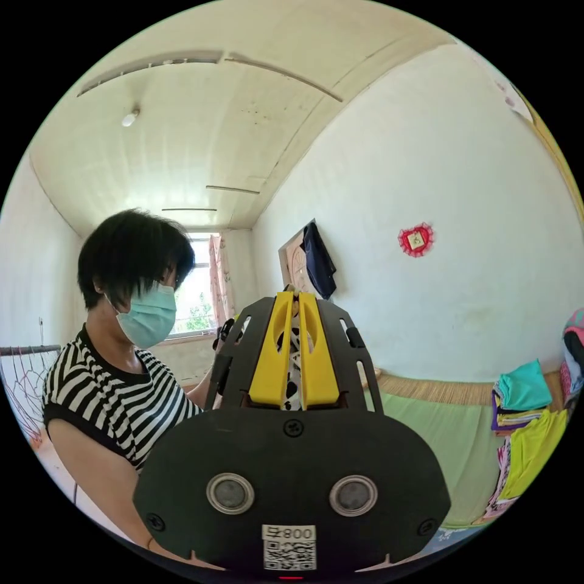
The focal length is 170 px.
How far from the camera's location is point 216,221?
3022 millimetres

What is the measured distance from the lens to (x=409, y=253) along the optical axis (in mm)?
1082

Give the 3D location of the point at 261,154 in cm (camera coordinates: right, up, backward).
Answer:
(-40.8, 176.3, -163.6)

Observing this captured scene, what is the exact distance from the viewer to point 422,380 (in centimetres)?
101.2

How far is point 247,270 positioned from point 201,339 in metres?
1.700

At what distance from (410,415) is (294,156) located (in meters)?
2.842

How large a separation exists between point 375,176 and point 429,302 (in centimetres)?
113.4

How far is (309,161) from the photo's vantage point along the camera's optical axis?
1760mm

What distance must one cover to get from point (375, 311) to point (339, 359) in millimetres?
1518

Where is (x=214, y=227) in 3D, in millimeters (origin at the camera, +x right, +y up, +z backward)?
(-1699, 1481, -3201)

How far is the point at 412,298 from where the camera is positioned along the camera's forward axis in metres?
1.114

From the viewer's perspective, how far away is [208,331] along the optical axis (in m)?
3.107

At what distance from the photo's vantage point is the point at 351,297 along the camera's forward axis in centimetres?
162.5

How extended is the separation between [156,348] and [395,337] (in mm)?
3805

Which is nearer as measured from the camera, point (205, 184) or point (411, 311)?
point (411, 311)

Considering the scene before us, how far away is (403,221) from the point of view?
1.073 metres

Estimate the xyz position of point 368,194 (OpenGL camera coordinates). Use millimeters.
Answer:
(663, 902, -1259)

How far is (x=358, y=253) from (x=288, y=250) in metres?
1.357

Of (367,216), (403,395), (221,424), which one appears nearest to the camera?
(221,424)

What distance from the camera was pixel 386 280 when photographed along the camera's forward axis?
4.214 ft

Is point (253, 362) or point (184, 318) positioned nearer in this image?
point (253, 362)

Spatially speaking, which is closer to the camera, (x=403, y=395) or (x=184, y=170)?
(x=403, y=395)

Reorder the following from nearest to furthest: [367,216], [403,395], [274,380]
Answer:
[274,380]
[403,395]
[367,216]
